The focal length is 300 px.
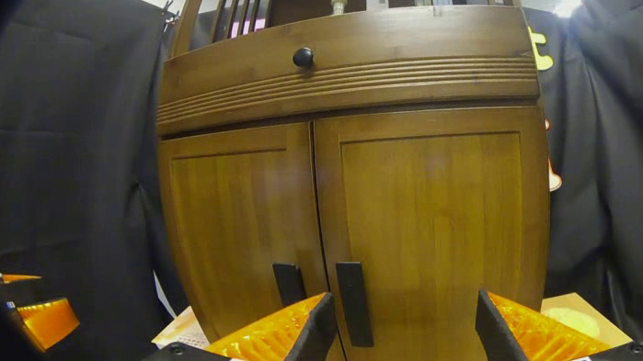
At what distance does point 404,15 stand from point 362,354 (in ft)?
1.74

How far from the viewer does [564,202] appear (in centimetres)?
79.8

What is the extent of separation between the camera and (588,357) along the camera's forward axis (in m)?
0.05

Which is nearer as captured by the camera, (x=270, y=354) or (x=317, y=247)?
(x=270, y=354)

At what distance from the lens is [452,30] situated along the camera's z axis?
286mm

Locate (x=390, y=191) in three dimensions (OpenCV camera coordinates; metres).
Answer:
(0.076, 0.014, 0.321)

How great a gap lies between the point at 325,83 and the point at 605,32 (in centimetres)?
109.1

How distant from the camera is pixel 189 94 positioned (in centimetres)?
40.7

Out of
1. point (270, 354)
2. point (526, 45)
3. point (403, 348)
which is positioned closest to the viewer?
point (270, 354)

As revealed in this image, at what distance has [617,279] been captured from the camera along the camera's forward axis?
581 millimetres

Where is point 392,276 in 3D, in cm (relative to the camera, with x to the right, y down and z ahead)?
(8.0, 13.2, 33.2)

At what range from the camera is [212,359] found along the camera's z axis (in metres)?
0.08

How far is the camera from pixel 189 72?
0.41m

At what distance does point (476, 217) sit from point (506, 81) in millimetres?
184

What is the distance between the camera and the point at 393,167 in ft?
1.04

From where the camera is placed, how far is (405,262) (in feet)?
1.06

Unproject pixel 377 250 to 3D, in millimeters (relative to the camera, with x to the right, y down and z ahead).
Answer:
(63, 94, 334)

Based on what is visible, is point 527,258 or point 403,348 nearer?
point 527,258

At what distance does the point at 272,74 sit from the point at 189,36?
274mm

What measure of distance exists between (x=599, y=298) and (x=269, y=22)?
61.47 inches

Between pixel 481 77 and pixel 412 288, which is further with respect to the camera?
pixel 412 288

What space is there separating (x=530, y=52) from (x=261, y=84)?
343 mm

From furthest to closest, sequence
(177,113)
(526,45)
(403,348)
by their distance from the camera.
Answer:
(177,113), (403,348), (526,45)
